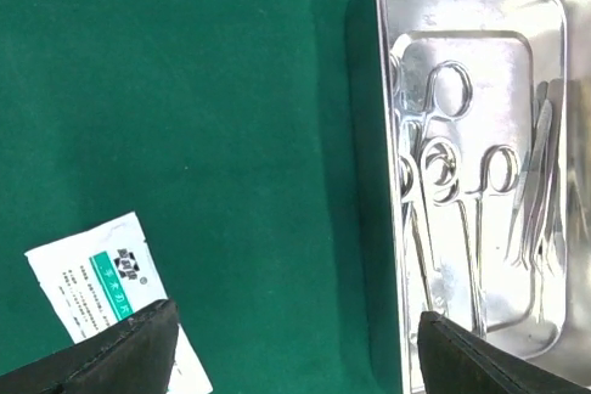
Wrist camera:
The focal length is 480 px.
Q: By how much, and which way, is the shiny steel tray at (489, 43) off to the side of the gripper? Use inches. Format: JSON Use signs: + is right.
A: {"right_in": 4.0}
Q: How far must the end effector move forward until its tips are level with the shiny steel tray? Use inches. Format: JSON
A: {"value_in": 7.0}
